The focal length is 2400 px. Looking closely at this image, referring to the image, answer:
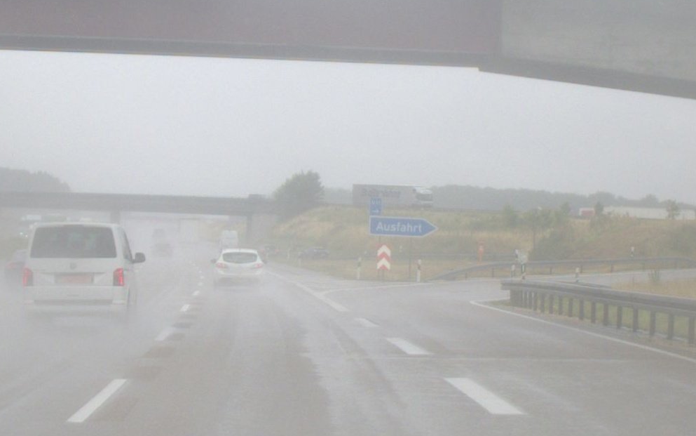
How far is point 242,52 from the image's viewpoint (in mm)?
46742

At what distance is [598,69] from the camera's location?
44.3 metres

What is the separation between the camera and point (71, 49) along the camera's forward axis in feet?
154

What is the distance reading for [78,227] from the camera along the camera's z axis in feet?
133

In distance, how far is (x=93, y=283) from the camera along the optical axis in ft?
134

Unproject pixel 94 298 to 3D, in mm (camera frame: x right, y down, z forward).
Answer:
(-4304, 1350, 40681)

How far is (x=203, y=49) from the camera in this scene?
4677cm

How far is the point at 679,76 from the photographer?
145 feet

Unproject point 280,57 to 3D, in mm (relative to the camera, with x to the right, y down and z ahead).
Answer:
(-1334, -3117, 47021)

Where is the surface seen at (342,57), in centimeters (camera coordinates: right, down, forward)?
(-11, -310, 4683)

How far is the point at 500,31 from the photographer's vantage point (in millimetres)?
43874

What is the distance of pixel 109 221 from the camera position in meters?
40.9
